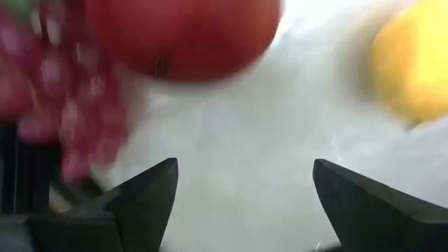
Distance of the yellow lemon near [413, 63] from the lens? around 13.3 cm
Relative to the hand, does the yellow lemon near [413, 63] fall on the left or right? right
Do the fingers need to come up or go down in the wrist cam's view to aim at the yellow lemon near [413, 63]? up
